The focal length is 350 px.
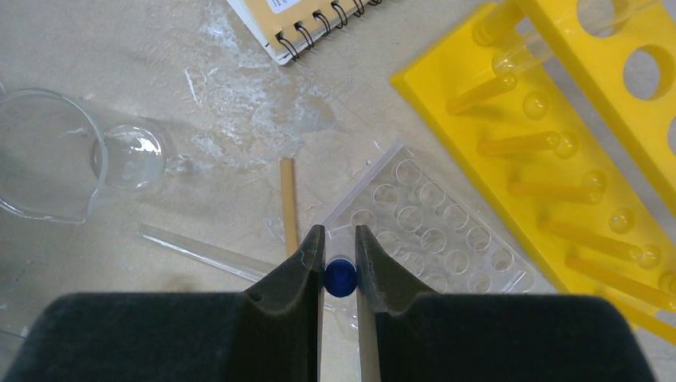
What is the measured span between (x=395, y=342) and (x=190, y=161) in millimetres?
206

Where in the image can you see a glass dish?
(40, 167)

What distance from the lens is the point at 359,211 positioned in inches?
8.97

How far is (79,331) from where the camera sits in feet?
0.105

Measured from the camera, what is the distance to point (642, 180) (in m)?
0.235

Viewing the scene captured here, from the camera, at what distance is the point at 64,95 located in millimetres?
214

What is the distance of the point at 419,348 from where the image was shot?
38 mm

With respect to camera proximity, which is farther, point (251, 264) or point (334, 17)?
point (251, 264)

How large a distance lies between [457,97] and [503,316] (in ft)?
0.610

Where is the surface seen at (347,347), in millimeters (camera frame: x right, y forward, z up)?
(2, 237, -104)

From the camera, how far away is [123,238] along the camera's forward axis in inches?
8.79

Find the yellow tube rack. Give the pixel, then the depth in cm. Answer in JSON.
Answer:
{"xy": [574, 135], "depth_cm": 21.6}

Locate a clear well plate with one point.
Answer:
(446, 231)

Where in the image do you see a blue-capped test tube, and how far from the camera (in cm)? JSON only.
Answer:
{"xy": [339, 278], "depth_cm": 11.9}

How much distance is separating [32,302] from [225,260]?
129 mm

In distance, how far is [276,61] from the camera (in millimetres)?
214

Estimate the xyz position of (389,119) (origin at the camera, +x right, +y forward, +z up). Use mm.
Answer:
(29, 224, 50)

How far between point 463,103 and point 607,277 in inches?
5.04

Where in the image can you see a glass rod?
(209, 257)

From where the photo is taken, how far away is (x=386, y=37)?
22.0 centimetres

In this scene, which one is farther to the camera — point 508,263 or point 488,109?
point 508,263
